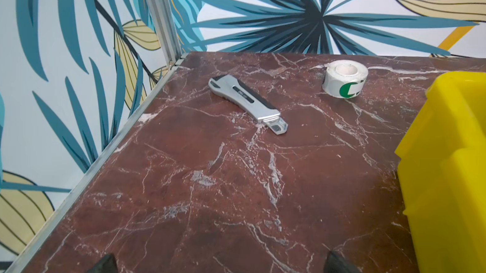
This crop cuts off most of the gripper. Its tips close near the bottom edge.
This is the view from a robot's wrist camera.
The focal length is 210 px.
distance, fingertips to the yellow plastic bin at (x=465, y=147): 15.3 cm.
